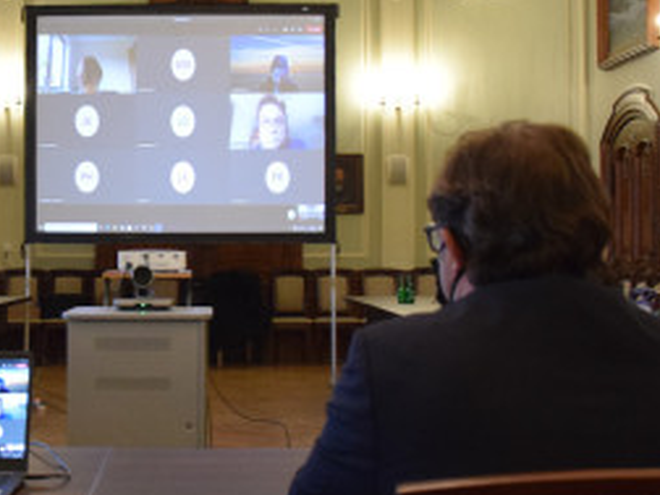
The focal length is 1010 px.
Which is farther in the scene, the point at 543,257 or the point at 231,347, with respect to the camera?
the point at 231,347

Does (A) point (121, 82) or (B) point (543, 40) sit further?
(B) point (543, 40)

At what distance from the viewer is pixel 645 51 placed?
8206mm

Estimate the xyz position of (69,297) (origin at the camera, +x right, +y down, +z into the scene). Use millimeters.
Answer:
(-2417, 462, 9172)

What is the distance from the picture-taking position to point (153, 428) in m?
4.67

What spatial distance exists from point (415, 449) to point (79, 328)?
3723 millimetres

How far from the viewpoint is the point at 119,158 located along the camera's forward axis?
468 centimetres

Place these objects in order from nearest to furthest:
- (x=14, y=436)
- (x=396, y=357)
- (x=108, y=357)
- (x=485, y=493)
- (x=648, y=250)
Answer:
(x=485, y=493) → (x=396, y=357) → (x=14, y=436) → (x=108, y=357) → (x=648, y=250)

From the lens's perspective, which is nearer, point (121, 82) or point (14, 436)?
point (14, 436)

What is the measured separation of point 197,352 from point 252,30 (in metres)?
1.54

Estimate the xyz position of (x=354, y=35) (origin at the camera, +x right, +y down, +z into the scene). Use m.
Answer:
(0.23, -2.18, 10.42)

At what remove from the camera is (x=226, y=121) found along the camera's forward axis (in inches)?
186

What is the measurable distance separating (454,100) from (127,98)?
6.18 m

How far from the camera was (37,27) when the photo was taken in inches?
182

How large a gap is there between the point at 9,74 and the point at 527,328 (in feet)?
31.3

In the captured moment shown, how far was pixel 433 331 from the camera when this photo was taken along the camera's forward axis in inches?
46.7

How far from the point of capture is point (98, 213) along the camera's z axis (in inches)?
185

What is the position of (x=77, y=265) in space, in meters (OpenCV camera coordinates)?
(-2.53, 0.18, 9.90)

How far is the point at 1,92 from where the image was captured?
32.3 ft

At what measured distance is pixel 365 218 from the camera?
1046 cm

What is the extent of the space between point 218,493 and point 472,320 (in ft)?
2.23

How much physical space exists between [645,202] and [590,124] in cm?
138

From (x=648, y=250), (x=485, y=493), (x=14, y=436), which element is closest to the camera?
(x=485, y=493)
